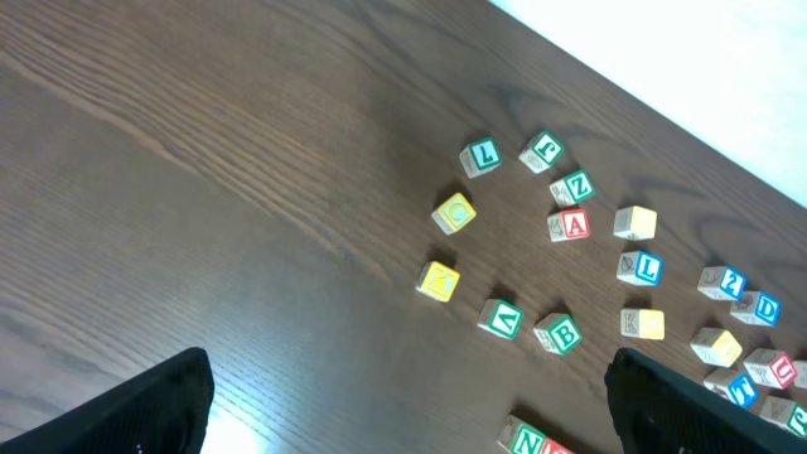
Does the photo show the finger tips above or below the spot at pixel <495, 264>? Below
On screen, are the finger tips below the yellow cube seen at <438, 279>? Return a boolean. True
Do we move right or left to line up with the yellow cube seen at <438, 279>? Right
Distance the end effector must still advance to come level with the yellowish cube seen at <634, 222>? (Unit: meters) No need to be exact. 0.34m
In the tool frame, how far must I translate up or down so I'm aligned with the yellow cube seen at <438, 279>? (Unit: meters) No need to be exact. Down: 0.15m
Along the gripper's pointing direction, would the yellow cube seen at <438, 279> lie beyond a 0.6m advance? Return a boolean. False
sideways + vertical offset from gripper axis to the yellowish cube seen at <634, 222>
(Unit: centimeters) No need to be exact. Right: 25cm, then down: 12cm
